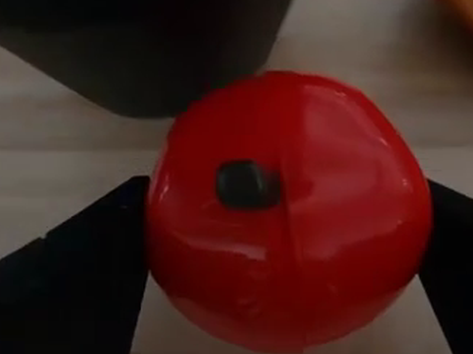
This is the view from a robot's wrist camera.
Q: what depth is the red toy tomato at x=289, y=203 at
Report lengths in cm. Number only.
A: 8.0
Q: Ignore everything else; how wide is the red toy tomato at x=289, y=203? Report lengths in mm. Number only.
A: 52
